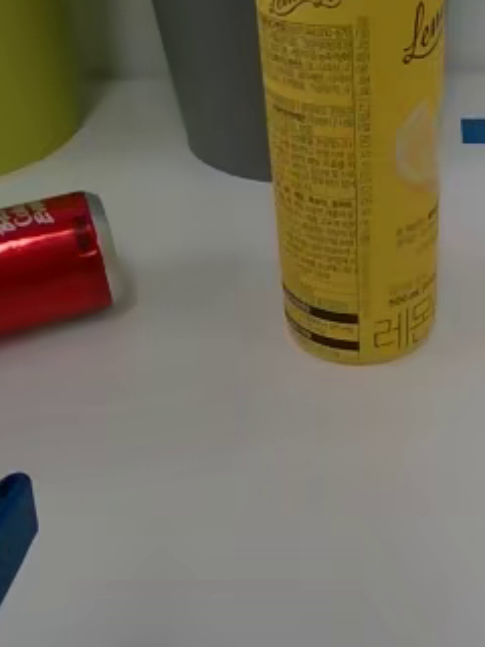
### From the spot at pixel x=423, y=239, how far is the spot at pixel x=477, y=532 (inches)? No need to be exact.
4 inches

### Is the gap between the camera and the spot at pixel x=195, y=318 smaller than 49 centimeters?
Yep

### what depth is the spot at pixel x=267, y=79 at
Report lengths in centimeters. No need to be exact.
27 centimeters

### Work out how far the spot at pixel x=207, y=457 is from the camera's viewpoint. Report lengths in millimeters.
290 millimeters

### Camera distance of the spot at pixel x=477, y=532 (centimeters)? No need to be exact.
25 centimeters

